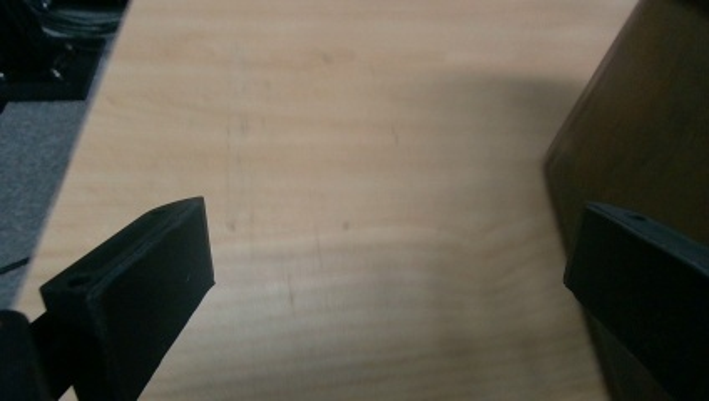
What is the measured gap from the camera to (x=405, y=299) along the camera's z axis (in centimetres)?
16.3

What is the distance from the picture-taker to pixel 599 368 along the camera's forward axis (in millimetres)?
154

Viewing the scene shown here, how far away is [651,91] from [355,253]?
0.468 ft

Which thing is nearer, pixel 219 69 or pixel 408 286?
pixel 408 286

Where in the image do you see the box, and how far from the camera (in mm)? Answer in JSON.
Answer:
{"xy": [644, 126], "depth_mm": 150}

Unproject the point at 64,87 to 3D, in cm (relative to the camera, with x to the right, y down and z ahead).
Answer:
(-84.5, -33.0, 104.7)

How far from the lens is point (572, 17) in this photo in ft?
1.163

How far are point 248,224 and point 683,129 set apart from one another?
0.577 feet

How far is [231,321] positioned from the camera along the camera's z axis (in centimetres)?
14.9

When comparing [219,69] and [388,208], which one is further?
[219,69]

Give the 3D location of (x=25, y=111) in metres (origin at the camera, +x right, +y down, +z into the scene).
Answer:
(-0.903, -0.247, 0.990)

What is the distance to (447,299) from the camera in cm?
16.5

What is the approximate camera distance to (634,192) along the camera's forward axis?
151 millimetres

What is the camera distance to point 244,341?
0.145m

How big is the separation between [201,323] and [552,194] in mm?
195

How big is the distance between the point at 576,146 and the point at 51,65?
4.651 feet

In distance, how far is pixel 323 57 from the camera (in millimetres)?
264

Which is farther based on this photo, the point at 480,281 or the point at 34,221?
the point at 34,221
